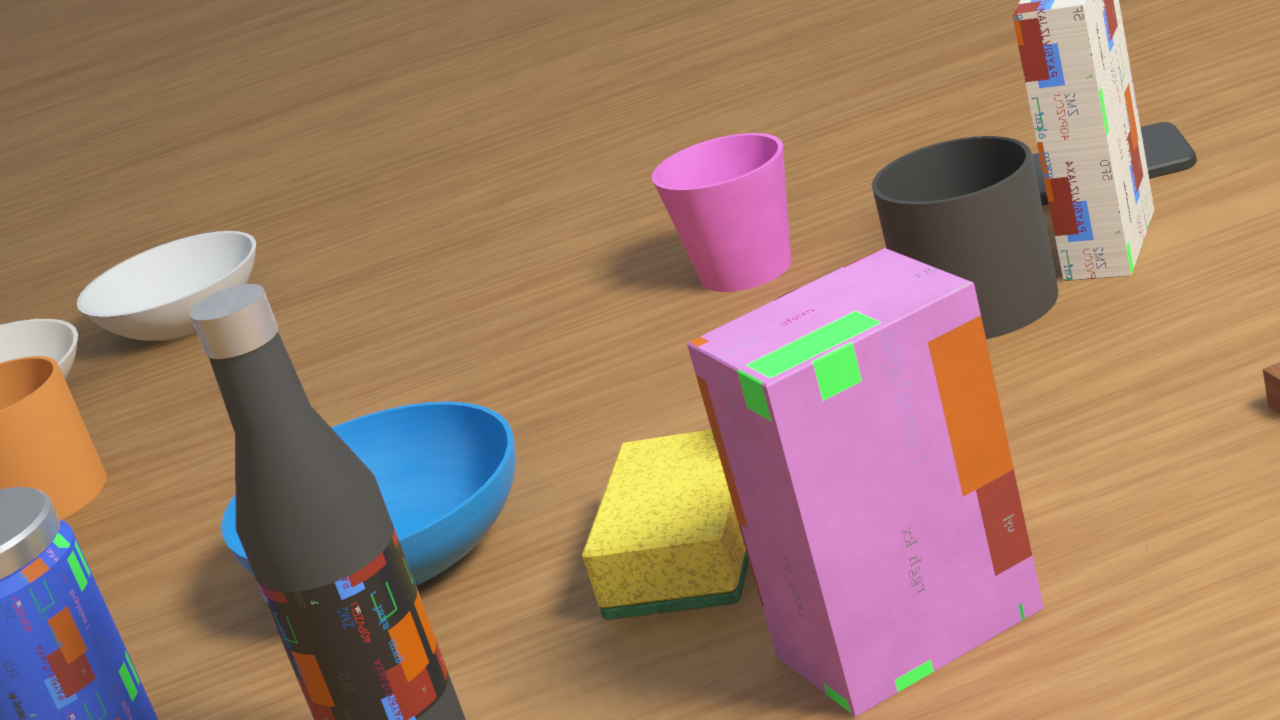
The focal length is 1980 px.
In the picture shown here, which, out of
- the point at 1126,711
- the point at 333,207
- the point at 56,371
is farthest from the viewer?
the point at 333,207

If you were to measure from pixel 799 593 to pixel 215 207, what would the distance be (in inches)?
38.82

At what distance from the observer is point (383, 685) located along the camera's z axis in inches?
32.09

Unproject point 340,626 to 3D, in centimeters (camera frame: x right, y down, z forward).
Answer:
(-12.1, 10.8, 80.0)

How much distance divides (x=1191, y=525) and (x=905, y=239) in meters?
0.263

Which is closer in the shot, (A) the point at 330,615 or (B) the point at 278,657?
(A) the point at 330,615

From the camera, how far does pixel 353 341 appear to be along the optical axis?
1325 mm

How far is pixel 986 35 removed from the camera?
1.537m

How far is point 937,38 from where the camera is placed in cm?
156.2

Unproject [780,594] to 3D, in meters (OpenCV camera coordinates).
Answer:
(0.059, 0.098, 0.831)

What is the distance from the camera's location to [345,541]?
79.0cm

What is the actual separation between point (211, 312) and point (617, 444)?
0.364m

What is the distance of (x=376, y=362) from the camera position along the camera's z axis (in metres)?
1.282

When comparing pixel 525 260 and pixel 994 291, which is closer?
pixel 994 291

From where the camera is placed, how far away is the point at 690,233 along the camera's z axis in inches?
47.90

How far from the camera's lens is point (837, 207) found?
130.8 centimetres

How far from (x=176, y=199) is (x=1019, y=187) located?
0.900 meters
